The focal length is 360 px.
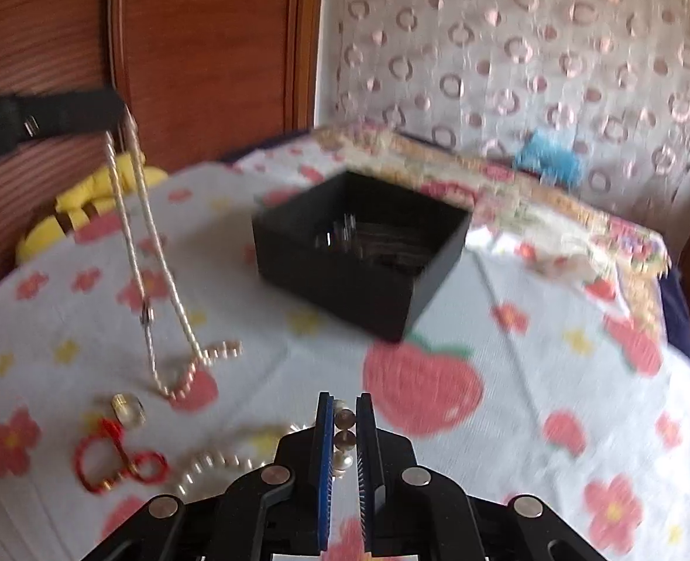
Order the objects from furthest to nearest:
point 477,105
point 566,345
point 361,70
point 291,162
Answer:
point 361,70, point 477,105, point 291,162, point 566,345

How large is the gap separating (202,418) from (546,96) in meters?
2.107

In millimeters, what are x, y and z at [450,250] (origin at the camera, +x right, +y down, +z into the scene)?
(78, -23, 261)

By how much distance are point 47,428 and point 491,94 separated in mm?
2167

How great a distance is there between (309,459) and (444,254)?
194mm

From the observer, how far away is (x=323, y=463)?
81 mm

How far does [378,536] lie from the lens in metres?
0.062

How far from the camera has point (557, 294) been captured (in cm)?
30.0

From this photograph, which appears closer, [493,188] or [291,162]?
[291,162]

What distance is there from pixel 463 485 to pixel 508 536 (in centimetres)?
12.5

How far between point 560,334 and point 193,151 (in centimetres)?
109.1

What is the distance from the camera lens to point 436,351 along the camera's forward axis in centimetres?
24.1

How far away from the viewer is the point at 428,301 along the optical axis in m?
0.270

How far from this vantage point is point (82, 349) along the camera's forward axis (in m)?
0.218

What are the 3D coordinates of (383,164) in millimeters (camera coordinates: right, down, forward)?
(134, -414, 1232)

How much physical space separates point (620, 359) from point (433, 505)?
11.13 inches

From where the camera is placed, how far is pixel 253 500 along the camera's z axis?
6.5 cm

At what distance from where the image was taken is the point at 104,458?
6.20 inches

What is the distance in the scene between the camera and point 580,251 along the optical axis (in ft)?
3.029

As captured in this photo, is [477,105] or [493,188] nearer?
[493,188]

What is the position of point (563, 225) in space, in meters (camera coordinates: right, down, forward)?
(0.719, -0.199, 1.026)

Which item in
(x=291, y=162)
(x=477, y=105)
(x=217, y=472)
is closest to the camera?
(x=217, y=472)
